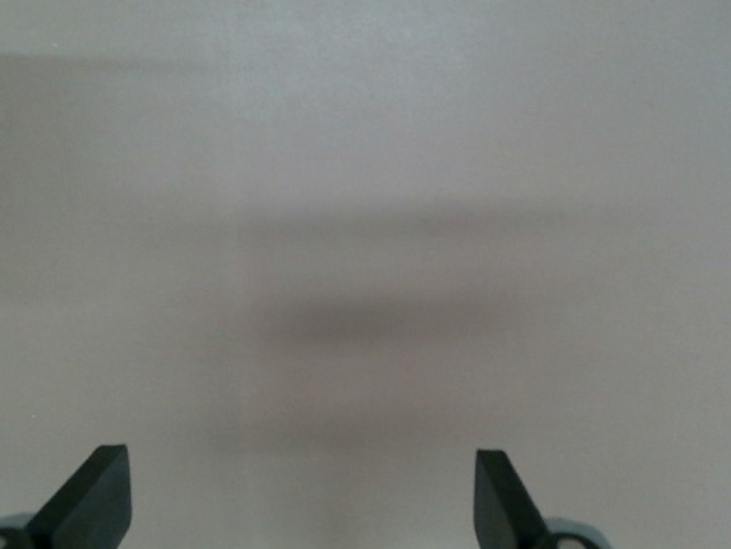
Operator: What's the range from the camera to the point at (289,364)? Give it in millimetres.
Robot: 573 millimetres
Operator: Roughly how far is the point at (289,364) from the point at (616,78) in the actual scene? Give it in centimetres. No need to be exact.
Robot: 39 centimetres
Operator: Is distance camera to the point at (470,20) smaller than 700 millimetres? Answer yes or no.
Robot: yes
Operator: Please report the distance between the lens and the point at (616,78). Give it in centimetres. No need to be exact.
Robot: 51 centimetres
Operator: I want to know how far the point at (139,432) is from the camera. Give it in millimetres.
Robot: 590 millimetres
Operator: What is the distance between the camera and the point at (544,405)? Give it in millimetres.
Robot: 589 millimetres
